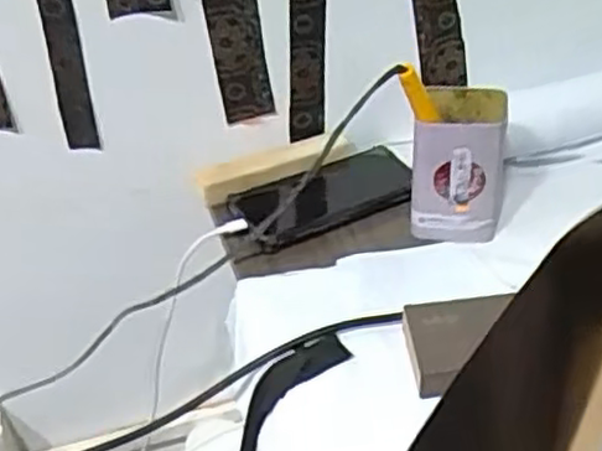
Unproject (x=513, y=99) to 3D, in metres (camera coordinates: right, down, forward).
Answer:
(0.196, -0.116, 0.755)

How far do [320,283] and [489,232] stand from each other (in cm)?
14.8

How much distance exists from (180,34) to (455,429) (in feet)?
1.627

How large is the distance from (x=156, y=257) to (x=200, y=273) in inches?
4.65

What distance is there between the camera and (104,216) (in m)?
0.768

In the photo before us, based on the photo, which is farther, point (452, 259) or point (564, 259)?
point (452, 259)

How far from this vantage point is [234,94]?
75.7 centimetres

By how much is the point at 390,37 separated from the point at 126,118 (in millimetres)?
242

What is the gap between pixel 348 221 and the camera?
720 mm

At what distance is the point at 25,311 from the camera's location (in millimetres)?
802

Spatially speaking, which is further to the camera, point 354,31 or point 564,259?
point 354,31

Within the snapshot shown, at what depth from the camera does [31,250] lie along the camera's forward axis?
30.43 inches

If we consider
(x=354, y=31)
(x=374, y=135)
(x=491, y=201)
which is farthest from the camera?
(x=374, y=135)

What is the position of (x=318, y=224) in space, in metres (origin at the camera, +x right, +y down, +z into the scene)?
(0.016, 0.000, 0.708)

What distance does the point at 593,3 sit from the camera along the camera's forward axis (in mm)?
882

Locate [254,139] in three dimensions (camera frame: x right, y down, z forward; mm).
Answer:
(-43, -80, 777)

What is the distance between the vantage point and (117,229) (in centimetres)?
77.5

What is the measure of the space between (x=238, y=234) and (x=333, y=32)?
0.649 ft

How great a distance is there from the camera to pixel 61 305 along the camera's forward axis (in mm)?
803

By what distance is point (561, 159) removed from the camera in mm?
785

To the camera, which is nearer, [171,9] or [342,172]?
[171,9]

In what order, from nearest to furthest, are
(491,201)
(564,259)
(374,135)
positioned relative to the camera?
(564,259)
(491,201)
(374,135)

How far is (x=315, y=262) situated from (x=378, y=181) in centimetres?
11.7
